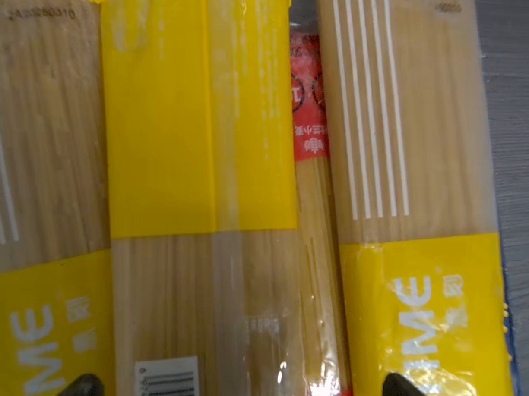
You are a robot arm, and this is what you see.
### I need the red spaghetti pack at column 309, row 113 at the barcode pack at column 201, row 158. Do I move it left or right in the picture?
left

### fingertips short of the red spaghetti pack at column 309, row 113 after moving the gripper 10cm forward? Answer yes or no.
no

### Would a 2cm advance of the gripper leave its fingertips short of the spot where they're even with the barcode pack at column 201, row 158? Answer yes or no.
yes

